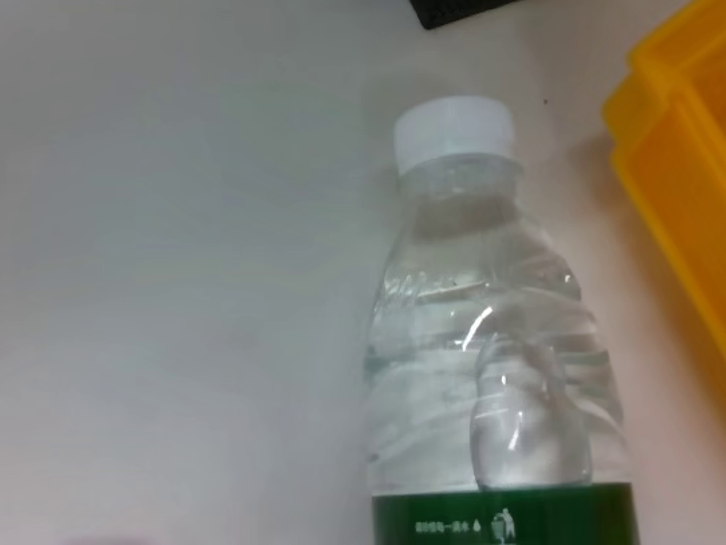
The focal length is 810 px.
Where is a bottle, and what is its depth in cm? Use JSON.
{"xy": [497, 444], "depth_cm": 17.5}
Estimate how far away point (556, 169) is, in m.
0.25
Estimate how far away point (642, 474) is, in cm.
22.3
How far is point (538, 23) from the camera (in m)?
0.27
